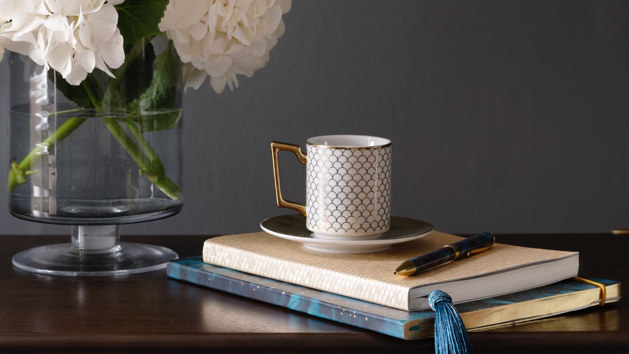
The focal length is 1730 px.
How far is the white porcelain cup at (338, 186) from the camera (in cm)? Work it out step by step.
Edge pixels: (274, 184), (391, 184)
True size parallel to the image plane ≈ 8.1 cm
Size in the image = 391 − 274 = 117 px
Depth = focal length × true size / size in the image = 1730 × 8.1 / 117 = 119.8 cm
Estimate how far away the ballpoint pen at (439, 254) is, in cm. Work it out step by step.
Edge pixels: (393, 272), (495, 237)
True size parallel to the image plane ≈ 7.2 cm
Size in the image = √((495 − 393)² + (272 − 237)²) = 108 px
Depth = focal length × true size / size in the image = 1730 × 7.2 / 108 = 115.3 cm
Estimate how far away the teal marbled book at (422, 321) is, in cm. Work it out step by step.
Edge pixels: (166, 273), (619, 299)
True size parallel to the image plane ≈ 30.0 cm
Size in the image = √((619 − 166)² + (299 − 273)²) = 454 px
Depth = focal length × true size / size in the image = 1730 × 30.0 / 454 = 114.3 cm
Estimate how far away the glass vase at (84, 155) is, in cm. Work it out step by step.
Edge pixels: (139, 44), (139, 274)
True size parallel to the image plane ≈ 16.9 cm
Size in the image = 274 − 44 = 230 px
Depth = focal length × true size / size in the image = 1730 × 16.9 / 230 = 127.1 cm
